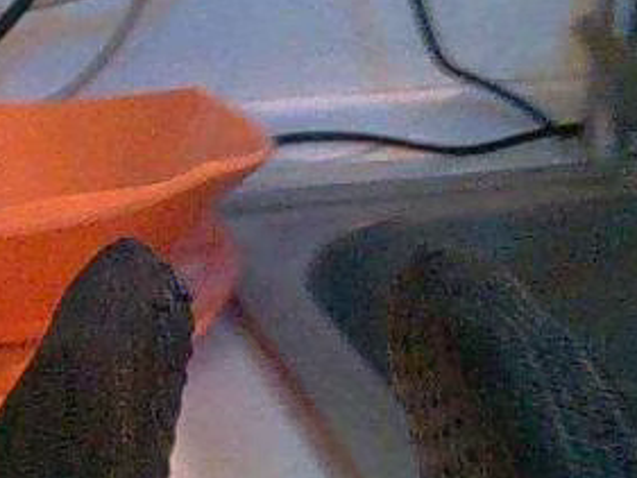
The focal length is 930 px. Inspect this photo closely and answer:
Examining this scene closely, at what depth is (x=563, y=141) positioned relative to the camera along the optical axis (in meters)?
0.546

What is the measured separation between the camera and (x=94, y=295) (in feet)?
0.281

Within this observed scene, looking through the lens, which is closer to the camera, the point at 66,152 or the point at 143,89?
the point at 66,152

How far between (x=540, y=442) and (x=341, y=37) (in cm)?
45.9

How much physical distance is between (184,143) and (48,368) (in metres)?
0.295

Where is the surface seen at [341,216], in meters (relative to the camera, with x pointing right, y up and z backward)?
(0.010, 0.011, -0.434)

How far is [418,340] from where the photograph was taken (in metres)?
0.095

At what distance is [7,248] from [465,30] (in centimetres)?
36.4

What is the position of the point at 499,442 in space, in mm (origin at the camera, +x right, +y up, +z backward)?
(14, -16, -72)

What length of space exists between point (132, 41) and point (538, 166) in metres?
0.231

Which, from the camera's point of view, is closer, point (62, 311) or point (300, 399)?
point (62, 311)

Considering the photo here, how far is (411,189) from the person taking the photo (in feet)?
1.539

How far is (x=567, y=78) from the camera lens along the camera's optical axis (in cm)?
56.0

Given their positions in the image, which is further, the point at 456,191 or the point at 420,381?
the point at 456,191

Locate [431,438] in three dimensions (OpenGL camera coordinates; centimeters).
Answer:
(1.1, -1.9, -8.9)

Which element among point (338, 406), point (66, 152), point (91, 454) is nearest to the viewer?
point (91, 454)

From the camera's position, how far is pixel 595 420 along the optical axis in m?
0.071

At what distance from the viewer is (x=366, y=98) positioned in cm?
52.5

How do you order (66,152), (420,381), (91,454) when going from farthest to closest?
(66,152) > (420,381) > (91,454)

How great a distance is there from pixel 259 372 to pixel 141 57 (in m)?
0.251

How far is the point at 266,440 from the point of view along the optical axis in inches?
9.41

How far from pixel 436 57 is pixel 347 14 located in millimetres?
56

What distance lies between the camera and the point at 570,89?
551mm
